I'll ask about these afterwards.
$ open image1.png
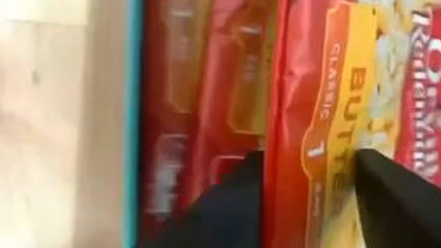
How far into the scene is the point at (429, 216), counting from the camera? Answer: 6.8 cm
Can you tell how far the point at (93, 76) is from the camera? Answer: 19.3 cm
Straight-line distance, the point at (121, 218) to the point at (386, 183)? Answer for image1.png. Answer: 15.1 cm
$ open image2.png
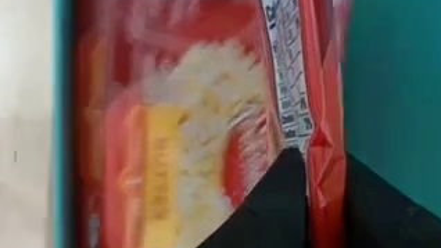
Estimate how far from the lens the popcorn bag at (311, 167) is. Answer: 8.2 cm
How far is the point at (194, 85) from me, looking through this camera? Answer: 19.8 cm
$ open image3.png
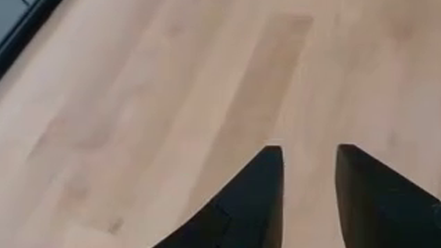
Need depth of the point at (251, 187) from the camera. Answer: 8.3 cm
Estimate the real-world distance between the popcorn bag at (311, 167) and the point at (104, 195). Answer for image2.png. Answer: 13.6 cm
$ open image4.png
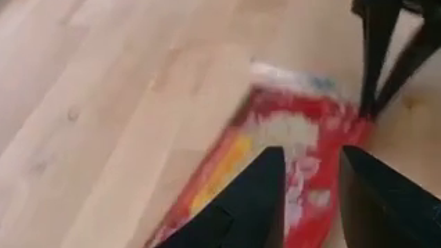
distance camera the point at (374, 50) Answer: 26.5 cm
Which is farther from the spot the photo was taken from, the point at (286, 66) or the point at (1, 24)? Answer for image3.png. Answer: The point at (1, 24)
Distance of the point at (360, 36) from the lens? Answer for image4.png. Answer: 35.8 cm
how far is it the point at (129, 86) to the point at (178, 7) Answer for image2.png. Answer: 4.0 cm
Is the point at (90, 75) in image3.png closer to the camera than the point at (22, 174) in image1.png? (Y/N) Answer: N
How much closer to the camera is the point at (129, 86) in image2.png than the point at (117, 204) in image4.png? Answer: 12.4 cm
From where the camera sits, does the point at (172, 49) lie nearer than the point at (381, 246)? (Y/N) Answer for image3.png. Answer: N
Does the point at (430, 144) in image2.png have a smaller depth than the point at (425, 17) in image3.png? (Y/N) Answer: Y
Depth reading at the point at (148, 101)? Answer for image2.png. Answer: 19.6 cm
